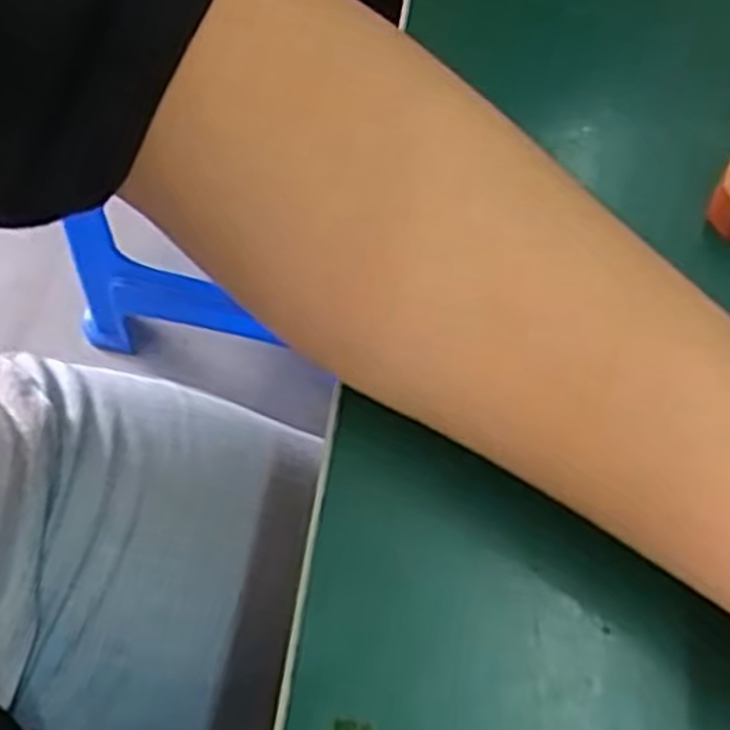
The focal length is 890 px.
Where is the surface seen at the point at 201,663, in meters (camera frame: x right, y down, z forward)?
(-0.071, 0.128, 0.418)

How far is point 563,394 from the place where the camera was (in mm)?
172

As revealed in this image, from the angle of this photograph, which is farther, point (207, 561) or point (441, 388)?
point (207, 561)

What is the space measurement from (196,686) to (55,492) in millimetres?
107

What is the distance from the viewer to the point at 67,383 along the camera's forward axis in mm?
447

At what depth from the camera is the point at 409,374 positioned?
0.641ft

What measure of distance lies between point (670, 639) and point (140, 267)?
775 millimetres

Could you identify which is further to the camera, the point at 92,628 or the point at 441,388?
the point at 92,628

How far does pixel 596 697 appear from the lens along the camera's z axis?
192 mm

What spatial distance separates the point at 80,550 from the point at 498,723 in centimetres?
25.6

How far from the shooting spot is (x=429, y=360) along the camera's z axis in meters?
0.188

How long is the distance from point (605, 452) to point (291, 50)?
0.110 metres

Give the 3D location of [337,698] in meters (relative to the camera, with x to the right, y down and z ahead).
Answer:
(-0.005, 0.066, 0.193)

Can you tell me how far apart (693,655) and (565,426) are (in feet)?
0.182

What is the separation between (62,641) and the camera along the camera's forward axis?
0.395 m

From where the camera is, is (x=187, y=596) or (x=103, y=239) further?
(x=103, y=239)

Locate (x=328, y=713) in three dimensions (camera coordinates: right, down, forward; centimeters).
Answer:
(-0.7, 6.8, 19.2)

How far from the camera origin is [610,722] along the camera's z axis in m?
0.190

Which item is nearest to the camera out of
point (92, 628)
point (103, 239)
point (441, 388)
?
point (441, 388)

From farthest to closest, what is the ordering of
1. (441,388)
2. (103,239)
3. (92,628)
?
(103,239) → (92,628) → (441,388)

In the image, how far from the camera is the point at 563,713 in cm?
19.1

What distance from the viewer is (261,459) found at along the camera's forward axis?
46.2cm

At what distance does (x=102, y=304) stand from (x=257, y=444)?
1.763 feet
